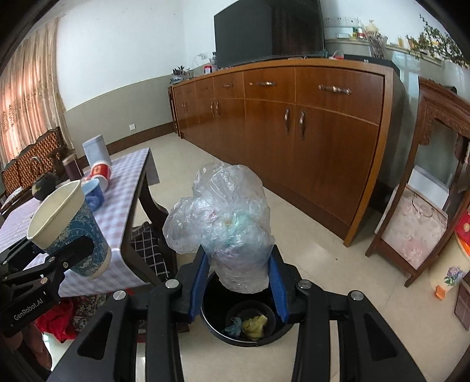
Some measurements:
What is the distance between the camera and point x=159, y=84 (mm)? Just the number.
2089
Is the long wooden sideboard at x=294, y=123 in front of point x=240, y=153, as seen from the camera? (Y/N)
Y
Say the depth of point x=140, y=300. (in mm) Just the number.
67
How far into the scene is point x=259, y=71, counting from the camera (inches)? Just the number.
28.4
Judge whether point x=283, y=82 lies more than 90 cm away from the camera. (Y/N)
N
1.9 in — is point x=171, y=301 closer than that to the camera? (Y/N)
N
